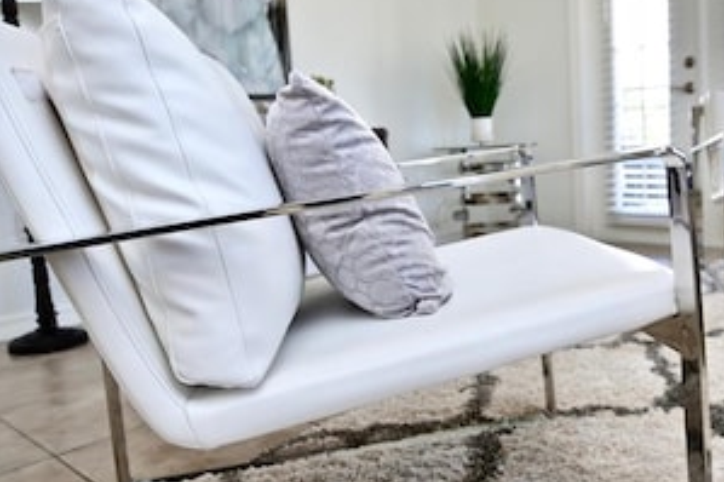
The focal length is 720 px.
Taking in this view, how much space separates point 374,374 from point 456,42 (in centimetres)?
384

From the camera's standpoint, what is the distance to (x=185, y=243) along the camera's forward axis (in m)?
0.77

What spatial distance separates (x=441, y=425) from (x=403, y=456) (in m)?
0.16

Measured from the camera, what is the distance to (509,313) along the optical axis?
2.77ft

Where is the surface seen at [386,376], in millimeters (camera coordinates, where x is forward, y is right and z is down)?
(783, 30, 145)

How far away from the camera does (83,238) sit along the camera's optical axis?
2.37ft

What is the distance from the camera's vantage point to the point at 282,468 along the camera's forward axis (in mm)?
1388

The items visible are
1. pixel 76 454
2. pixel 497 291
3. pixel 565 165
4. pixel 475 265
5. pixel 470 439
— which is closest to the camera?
pixel 565 165

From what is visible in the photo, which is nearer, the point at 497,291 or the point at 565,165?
the point at 565,165

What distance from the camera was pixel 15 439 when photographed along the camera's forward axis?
70.0 inches

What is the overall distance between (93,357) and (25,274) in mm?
600

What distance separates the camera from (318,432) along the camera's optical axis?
61.0 inches

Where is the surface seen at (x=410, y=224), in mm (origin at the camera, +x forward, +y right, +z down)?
(948, 68, -22)

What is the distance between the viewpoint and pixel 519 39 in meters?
4.26

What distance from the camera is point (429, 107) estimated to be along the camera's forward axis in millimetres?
4220

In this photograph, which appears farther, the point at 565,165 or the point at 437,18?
the point at 437,18

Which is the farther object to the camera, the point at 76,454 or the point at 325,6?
the point at 325,6

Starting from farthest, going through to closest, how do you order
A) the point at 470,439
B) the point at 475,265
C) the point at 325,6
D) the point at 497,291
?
1. the point at 325,6
2. the point at 470,439
3. the point at 475,265
4. the point at 497,291

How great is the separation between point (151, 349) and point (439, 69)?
3.71 meters

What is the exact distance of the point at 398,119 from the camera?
13.3 ft

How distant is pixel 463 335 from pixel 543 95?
3.66 metres

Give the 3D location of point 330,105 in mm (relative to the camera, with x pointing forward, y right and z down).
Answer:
(938, -34, -172)

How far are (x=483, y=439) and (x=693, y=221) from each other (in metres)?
0.71
